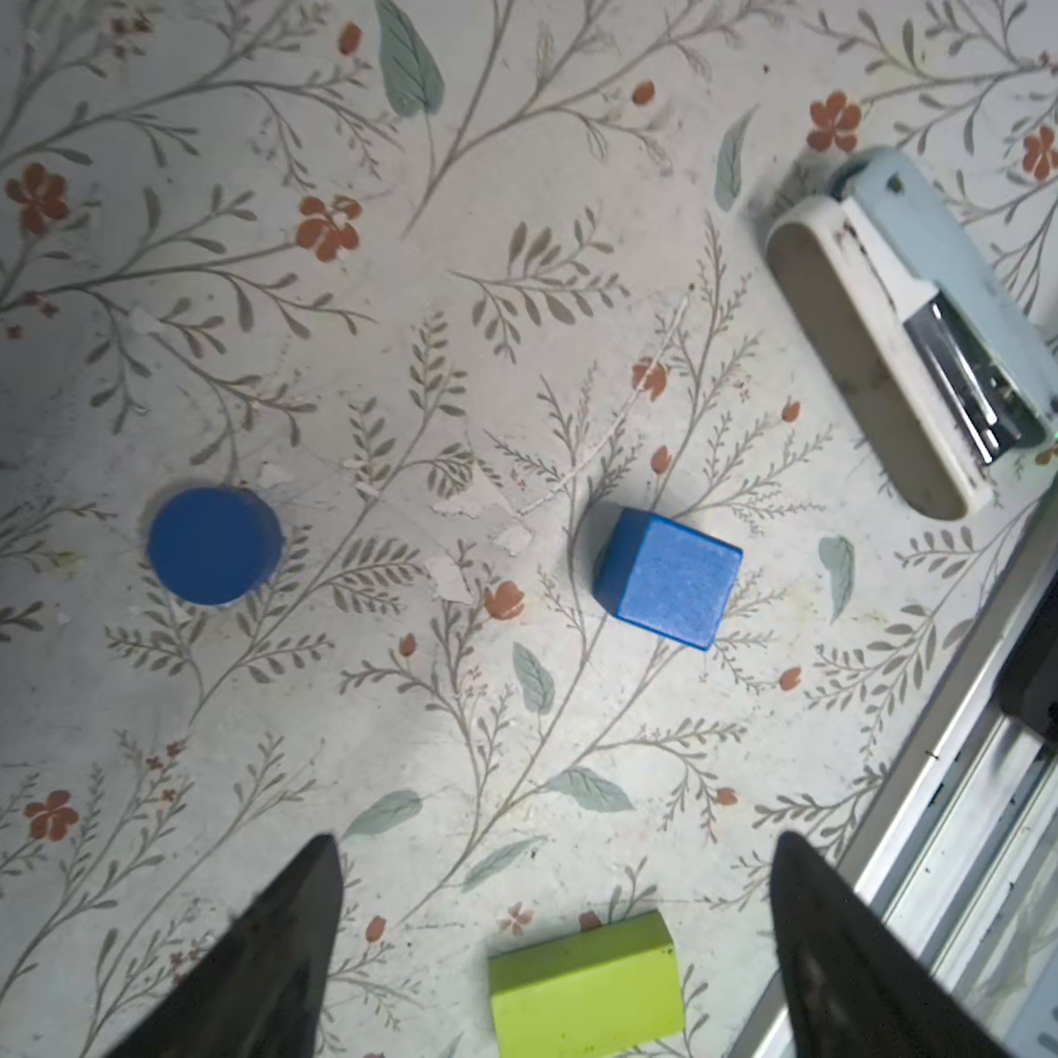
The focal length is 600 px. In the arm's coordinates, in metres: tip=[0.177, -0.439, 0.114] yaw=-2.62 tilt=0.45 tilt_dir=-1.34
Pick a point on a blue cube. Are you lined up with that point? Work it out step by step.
Blue cube: at (666, 578)
Going straight down, the gripper lands at: (506, 687)
Error right in the image ≈ 0.042 m
Error up in the image ≈ 0.036 m
Image right, in the arm's axes = (cos(yaw), sin(yaw)) = (cos(-2.62), sin(-2.62)) = (-0.867, -0.498)
Image up, in the arm's axes = (-sin(yaw), cos(yaw)) = (0.498, -0.867)
Move = error right · image right + error up · image up = 0.042 · (-0.867, -0.498) + 0.036 · (0.498, -0.867) = (-0.018, -0.052) m
New position = tip + move = (0.177, -0.439) + (-0.018, -0.052) = (0.159, -0.491) m
Distance to move = √((-0.018)² + (-0.052)²) = 0.055 m
Lined up (within 0.02 m)? 0.055 ≥ 0.02, so no
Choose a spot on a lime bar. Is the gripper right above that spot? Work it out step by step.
Lime bar: at (585, 994)
Going straight down, the gripper lands at: (506, 687)
Error right in the image ≈ 0.023 m
Error up in the image ≈ -0.088 m
Image right, in the arm's axes = (cos(yaw), sin(yaw)) = (cos(-2.62), sin(-2.62)) = (-0.867, -0.498)
Image up, in the arm's axes = (-sin(yaw), cos(yaw)) = (0.498, -0.867)
Move = error right · image right + error up · image up = 0.023 · (-0.867, -0.498) + (-0.088) · (0.498, -0.867) = (-0.064, 0.065) m
New position = tip + move = (0.177, -0.439) + (-0.064, 0.065) = (0.113, -0.374) m
Distance to move = √((-0.064)² + 0.065²) = 0.091 m
Lined up (within 0.02 m)? 0.091 ≥ 0.02, so no
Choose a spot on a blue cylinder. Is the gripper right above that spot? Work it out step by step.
Blue cylinder: at (215, 545)
Going straight down, the gripper lands at: (506, 687)
Error right in the image ≈ -0.080 m
Error up in the image ≈ 0.046 m
Image right, in the arm's axes = (cos(yaw), sin(yaw)) = (cos(-2.62), sin(-2.62)) = (-0.867, -0.498)
Image up, in the arm's axes = (-sin(yaw), cos(yaw)) = (0.498, -0.867)
Move = error right · image right + error up · image up = -0.080 · (-0.867, -0.498) + 0.046 · (0.498, -0.867) = (0.092, 0.000) m
New position = tip + move = (0.177, -0.439) + (0.092, 0.000) = (0.269, -0.439) m
Distance to move = √(0.092² + 0.000²) = 0.092 m
Lined up (within 0.02 m)? 0.092 ≥ 0.02, so no
